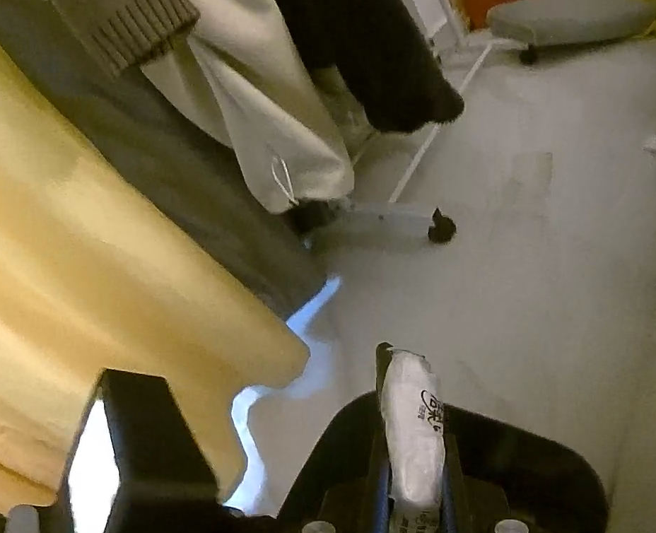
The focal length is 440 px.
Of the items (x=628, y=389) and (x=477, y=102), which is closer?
(x=628, y=389)

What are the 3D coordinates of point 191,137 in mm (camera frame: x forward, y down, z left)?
(555, -177, 189)

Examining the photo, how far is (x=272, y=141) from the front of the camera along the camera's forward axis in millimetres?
469

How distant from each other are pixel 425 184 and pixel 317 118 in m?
0.425

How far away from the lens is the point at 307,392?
71.1cm

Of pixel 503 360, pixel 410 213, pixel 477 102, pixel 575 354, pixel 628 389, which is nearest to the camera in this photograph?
pixel 628 389

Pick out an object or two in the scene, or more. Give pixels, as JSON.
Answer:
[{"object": "yellow curtain", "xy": [11, 226]}]

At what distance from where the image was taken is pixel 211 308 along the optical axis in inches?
24.12

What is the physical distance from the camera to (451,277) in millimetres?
689

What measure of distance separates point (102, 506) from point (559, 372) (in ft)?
1.811

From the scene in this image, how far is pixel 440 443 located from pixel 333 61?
0.471m

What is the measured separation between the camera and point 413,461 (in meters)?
0.101

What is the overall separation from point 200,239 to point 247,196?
0.309 feet

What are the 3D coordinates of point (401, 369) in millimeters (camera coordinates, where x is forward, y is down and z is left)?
(125, 30, -22)

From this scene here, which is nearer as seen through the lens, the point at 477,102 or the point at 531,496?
the point at 531,496

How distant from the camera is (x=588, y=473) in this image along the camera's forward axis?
0.192 meters

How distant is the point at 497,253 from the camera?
670mm

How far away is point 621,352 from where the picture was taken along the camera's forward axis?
0.465 meters
